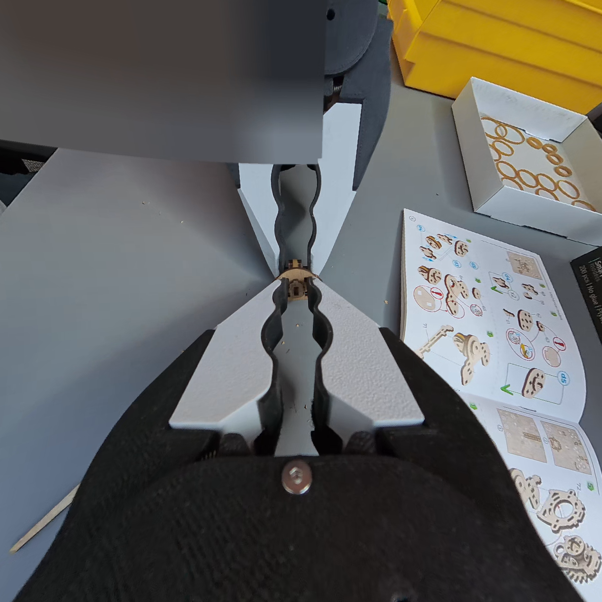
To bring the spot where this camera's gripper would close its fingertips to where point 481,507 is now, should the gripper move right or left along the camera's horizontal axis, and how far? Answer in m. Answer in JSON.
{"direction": "right", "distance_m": 0.037}

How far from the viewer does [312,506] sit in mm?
46

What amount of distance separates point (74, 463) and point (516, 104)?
53.9 cm

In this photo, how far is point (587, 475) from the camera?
161 millimetres

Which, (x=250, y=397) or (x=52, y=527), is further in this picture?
(x=52, y=527)

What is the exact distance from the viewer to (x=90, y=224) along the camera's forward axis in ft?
0.56

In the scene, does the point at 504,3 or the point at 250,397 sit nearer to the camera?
the point at 250,397

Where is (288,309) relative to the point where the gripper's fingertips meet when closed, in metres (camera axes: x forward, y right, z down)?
(0.020, -0.007, 0.019)

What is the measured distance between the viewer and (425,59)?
11.80 inches

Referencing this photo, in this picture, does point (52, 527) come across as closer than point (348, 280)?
Yes

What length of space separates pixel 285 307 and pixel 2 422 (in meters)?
0.14

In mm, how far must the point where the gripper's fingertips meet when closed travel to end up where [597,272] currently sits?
283

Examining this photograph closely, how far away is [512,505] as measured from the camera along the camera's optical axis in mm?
49

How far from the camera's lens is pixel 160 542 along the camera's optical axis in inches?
1.66

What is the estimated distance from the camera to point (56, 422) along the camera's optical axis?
12.4 centimetres

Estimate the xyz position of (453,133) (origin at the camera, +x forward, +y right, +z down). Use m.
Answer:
(0.308, 0.186, -0.204)

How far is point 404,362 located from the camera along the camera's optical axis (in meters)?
0.08

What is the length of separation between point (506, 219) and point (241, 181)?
0.881ft

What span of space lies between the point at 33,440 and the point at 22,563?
1.84 inches

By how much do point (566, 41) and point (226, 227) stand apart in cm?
43.2

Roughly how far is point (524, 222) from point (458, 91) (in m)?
0.21

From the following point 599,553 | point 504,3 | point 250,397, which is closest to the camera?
point 250,397

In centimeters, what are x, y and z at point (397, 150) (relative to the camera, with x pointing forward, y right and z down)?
(27.2, 10.4, -16.2)

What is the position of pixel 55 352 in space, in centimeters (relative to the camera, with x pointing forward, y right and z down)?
(13.6, -13.3, 2.8)

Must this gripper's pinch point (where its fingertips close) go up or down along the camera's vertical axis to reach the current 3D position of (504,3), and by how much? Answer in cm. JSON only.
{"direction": "up", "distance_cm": 28.6}

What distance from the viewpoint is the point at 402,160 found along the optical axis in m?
0.27

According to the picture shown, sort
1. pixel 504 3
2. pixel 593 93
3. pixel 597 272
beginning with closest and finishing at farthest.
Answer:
1. pixel 597 272
2. pixel 504 3
3. pixel 593 93
